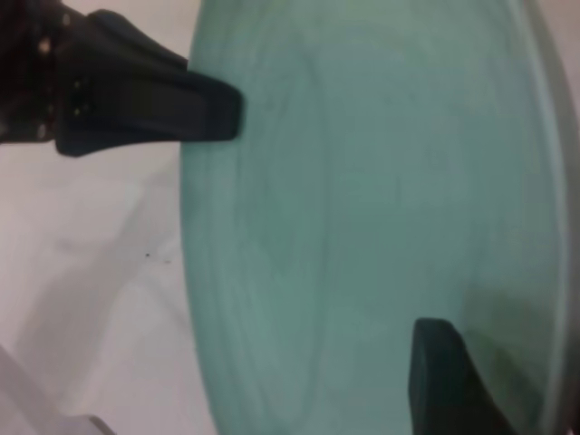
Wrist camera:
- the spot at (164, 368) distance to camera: 446 millimetres
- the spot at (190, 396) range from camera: 420 millimetres
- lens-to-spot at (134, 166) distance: 558 millimetres
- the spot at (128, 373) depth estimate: 469 millimetres
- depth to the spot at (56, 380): 528 millimetres
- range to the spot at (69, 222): 600 millimetres
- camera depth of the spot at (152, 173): 534 millimetres
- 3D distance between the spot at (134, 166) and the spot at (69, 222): 108 millimetres
